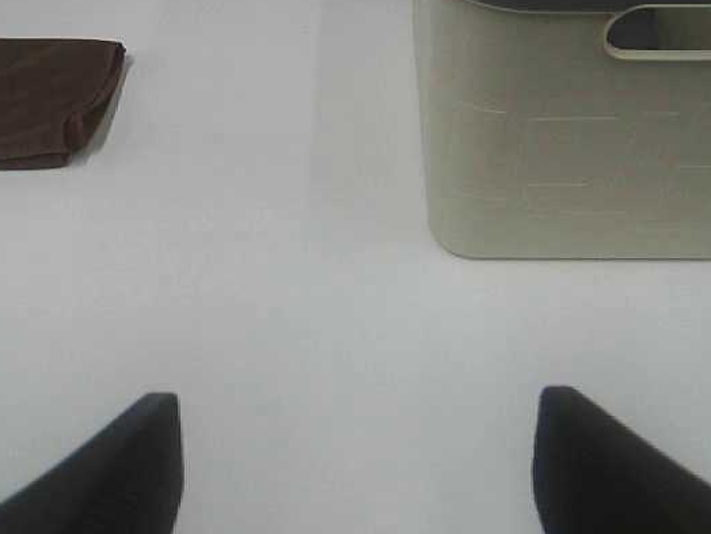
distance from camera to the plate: No plate visible.
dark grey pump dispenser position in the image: Not found.
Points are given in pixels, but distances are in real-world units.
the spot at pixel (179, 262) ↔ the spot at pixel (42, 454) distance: 14.6 centimeters.
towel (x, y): (15, 101)
